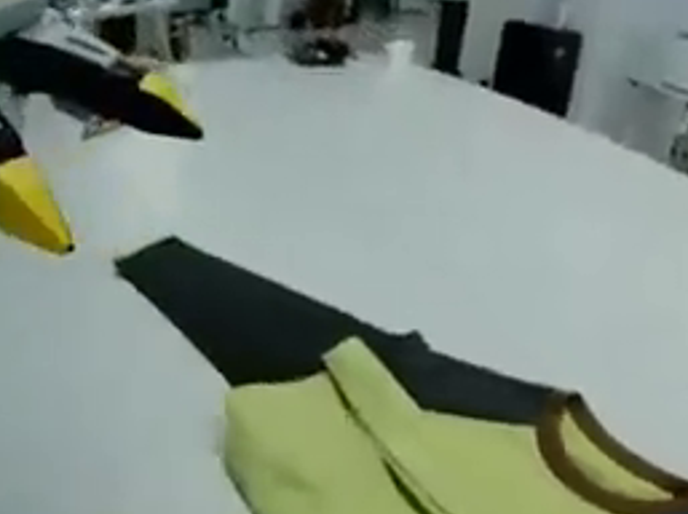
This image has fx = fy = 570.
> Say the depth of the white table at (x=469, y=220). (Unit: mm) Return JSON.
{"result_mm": 709}
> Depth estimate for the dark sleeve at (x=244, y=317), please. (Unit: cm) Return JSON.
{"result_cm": 51.1}
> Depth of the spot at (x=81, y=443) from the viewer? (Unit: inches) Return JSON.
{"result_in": 14.7}
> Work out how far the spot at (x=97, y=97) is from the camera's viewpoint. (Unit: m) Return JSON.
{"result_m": 0.309}
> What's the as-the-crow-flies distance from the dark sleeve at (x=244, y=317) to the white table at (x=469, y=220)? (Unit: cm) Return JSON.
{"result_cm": 33.4}
